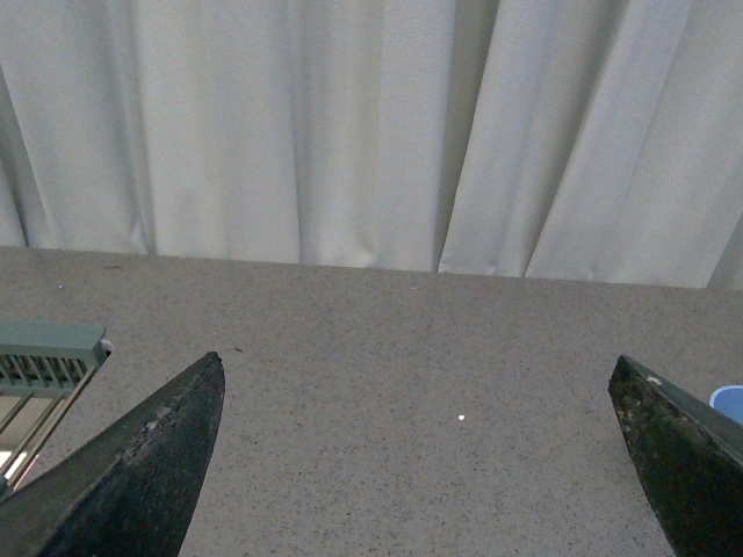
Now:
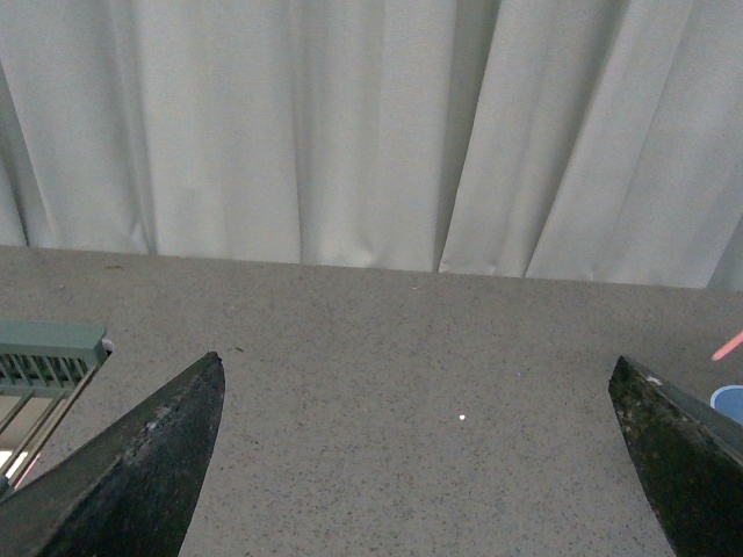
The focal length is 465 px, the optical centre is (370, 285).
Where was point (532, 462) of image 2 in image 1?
[531, 462]
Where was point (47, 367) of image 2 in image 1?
[46, 367]
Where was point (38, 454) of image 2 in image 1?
[37, 454]
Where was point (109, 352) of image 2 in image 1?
[108, 352]
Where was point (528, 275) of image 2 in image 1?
[528, 275]
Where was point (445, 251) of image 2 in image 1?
[444, 250]
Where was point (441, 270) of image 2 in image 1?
[441, 270]
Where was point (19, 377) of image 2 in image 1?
[18, 378]
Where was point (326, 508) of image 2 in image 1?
[325, 509]
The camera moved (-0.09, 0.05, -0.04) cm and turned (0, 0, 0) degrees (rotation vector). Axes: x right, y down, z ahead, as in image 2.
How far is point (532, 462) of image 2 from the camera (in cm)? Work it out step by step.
In image 1: (531, 462)
Lens distortion: small
Without the rotation = (531, 462) rotated by (0, 0, 0) degrees = (531, 462)
Shift in x = 531 - 532 = -1 px, too small to triangulate
Estimated depth ≈ 40.9 cm
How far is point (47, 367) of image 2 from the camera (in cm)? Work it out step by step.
In image 1: (46, 367)
Lens distortion: small
Without the rotation = (46, 367) rotated by (0, 0, 0) degrees = (46, 367)
Shift in x = 46 - 47 = -1 px, too small to triangulate
Estimated depth ≈ 47.9 cm
